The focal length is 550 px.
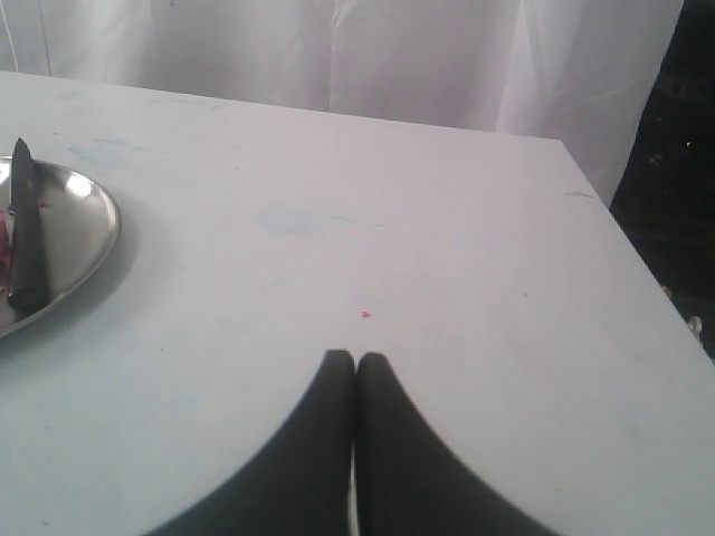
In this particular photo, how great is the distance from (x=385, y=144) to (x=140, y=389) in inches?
15.26

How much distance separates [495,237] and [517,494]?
23.8 centimetres

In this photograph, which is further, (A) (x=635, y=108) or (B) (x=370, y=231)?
(A) (x=635, y=108)

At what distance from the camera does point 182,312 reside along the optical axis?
1.215 feet

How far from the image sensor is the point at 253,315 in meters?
0.370

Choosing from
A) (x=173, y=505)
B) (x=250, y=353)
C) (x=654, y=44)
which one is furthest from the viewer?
(x=654, y=44)

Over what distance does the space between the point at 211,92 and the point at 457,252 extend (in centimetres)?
45.7

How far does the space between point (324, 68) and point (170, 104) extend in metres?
0.197

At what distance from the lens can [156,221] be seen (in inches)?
17.92

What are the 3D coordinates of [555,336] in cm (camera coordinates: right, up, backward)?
(13.5, -6.4, -37.3)

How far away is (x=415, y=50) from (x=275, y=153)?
0.242m

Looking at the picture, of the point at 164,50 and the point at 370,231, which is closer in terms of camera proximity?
the point at 370,231

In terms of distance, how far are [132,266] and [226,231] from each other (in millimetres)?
77

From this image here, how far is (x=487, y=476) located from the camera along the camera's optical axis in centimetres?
28.2

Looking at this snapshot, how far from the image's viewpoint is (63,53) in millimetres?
740

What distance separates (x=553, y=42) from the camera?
646 mm

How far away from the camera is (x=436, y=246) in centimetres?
45.3

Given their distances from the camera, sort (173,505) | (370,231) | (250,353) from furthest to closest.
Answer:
(370,231), (250,353), (173,505)

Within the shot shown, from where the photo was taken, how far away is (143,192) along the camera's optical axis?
0.491m

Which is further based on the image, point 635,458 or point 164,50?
point 164,50

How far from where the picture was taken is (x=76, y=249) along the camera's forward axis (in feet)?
1.340

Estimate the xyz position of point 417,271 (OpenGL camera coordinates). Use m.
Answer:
(0.047, -0.023, -0.423)

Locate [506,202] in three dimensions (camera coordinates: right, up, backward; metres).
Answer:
(0.143, 0.037, -0.522)
